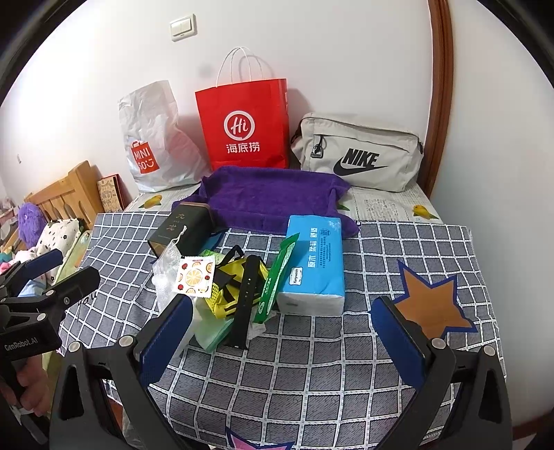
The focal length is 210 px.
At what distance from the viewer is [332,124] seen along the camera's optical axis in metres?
0.487

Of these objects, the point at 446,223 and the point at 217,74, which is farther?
the point at 446,223

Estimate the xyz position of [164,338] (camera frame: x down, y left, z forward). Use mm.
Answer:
(43, 49, 72)

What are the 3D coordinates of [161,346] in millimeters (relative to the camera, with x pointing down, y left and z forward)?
(45, 49, 69)

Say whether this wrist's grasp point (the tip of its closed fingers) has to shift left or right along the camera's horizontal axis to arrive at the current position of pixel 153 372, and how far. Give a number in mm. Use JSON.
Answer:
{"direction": "left", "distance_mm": 51}

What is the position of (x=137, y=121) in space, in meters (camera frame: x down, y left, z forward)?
(-0.302, 0.381, 0.411)

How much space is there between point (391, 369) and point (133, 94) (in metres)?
0.747

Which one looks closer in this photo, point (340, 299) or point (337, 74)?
point (340, 299)

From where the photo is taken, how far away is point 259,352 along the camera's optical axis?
250 millimetres

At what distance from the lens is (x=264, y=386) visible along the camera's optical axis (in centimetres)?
21.3

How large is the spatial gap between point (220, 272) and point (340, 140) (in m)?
0.425

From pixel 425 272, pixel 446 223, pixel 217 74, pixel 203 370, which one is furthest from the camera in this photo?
pixel 446 223

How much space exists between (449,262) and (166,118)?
2.418 ft

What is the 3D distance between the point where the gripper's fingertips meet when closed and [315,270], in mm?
150

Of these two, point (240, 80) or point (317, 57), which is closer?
point (317, 57)

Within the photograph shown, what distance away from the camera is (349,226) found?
1.308 ft

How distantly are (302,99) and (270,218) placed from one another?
16.53 inches

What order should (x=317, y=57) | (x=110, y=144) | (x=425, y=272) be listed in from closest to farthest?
(x=425, y=272)
(x=317, y=57)
(x=110, y=144)

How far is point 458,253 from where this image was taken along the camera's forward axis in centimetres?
33.4

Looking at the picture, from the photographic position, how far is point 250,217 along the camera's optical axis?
15.92 inches

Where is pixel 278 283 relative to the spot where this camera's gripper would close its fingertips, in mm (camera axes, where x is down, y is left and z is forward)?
(24, 4, 134)

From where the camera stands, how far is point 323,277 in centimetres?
26.5

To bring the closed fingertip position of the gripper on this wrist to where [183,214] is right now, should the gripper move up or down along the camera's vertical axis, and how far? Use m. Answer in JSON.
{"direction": "up", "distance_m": 0.077}

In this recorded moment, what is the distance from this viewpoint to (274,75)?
1.657 feet

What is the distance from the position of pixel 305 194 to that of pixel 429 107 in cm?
55.2

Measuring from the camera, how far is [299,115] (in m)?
0.587

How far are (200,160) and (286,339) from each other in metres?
0.552
